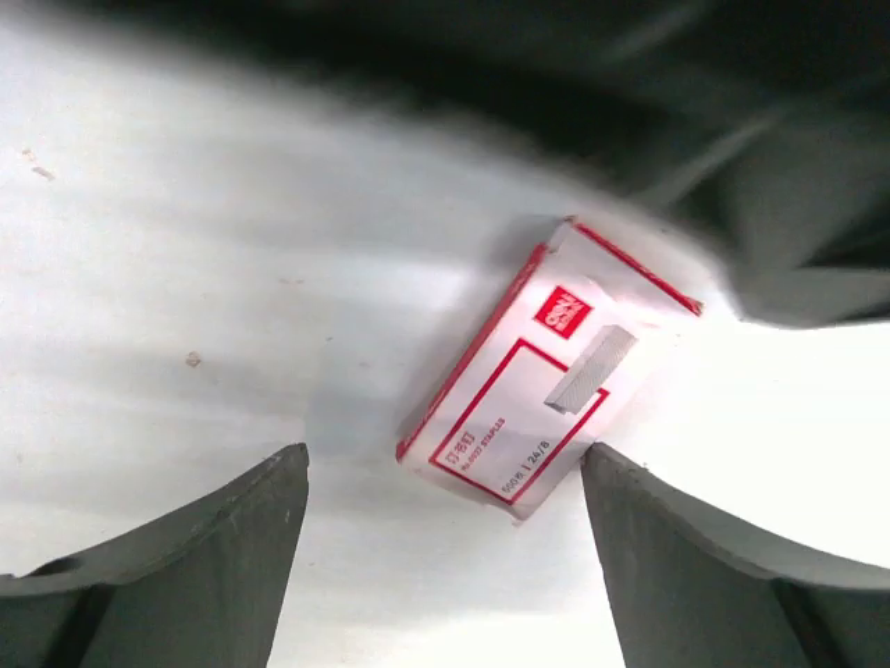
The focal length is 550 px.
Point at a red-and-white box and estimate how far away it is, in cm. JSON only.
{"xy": [586, 320], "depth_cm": 12.0}
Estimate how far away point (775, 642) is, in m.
0.060
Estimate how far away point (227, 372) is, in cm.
13.8
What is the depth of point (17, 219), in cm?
12.1
